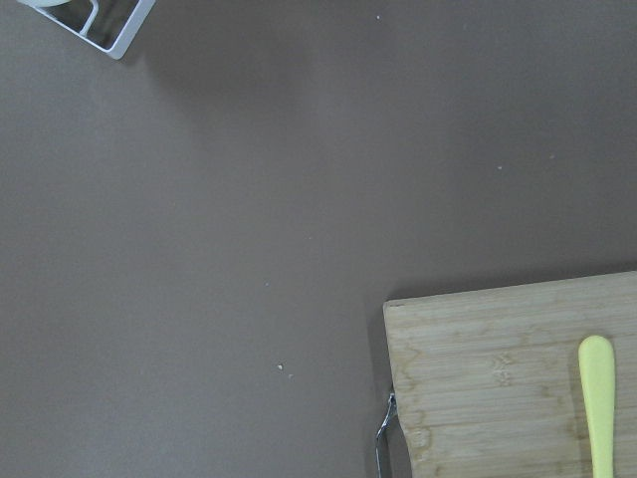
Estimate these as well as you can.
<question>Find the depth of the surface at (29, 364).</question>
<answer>34.1 centimeters</answer>
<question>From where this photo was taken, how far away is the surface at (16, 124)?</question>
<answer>33.9 centimeters</answer>
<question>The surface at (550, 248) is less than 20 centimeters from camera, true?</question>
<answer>no</answer>
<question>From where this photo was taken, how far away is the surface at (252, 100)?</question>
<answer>32.7 centimeters</answer>
